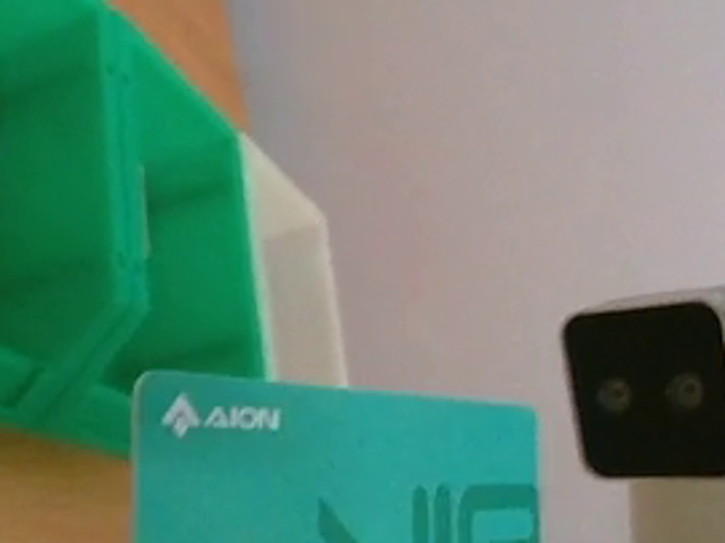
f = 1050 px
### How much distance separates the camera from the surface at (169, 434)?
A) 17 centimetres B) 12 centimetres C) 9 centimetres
B

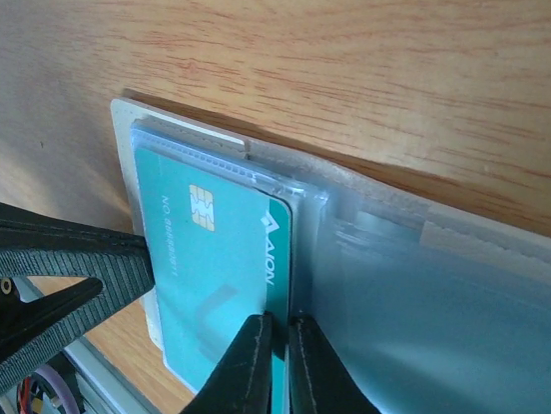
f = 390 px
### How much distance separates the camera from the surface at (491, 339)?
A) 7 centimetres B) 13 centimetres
A

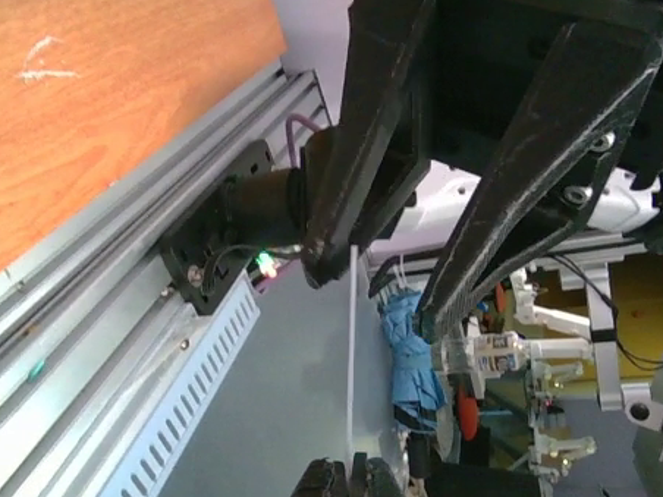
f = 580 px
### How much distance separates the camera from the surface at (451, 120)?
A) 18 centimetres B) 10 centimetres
A

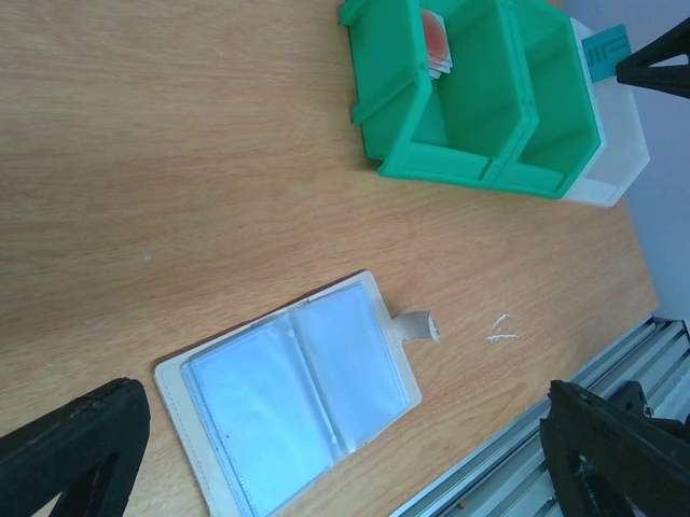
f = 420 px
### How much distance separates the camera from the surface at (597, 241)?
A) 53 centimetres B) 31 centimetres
A

